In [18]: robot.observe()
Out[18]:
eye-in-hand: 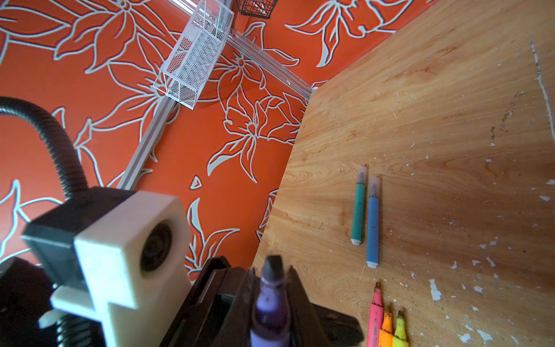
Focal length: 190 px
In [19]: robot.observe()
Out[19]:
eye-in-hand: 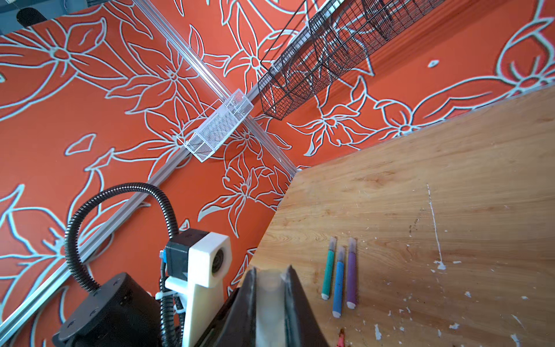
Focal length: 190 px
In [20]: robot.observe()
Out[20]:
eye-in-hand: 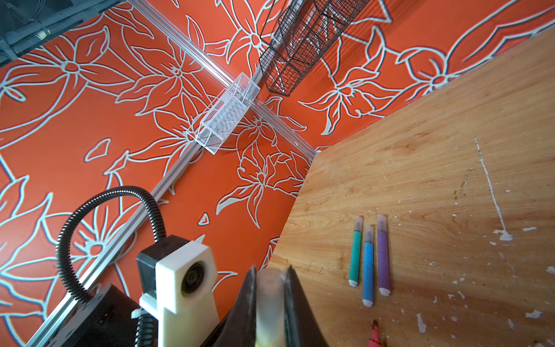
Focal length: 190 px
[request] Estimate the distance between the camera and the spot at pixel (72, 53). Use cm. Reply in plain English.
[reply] The depth is 61.1cm.
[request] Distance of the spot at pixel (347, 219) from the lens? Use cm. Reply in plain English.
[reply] It's 46.7cm away.
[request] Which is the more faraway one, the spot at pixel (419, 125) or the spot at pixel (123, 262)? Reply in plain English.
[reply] The farther one is the spot at pixel (123, 262).
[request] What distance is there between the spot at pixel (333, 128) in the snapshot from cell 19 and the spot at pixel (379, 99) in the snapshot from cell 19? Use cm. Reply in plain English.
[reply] About 17.8cm, straight-line.
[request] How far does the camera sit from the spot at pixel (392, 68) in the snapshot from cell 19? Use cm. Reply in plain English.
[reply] I'd say 50.8cm.
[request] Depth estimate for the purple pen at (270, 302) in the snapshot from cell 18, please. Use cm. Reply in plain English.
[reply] The depth is 6.9cm.
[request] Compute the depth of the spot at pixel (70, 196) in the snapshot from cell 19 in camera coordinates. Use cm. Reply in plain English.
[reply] 52.1cm or so.
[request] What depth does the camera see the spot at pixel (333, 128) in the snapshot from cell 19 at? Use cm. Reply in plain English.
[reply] I'd say 71.8cm.
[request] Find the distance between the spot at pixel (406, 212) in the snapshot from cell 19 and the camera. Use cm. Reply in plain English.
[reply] It's 40.5cm away.
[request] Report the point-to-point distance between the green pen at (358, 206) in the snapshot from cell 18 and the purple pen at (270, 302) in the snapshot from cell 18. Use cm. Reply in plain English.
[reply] About 30.4cm.
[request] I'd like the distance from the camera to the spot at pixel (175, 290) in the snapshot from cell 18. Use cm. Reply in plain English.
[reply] 11.0cm or so.
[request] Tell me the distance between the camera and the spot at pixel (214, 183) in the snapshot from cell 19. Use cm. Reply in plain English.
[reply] Approximately 75.2cm.
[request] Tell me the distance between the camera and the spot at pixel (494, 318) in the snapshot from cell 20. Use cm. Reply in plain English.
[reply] Approximately 20.1cm.
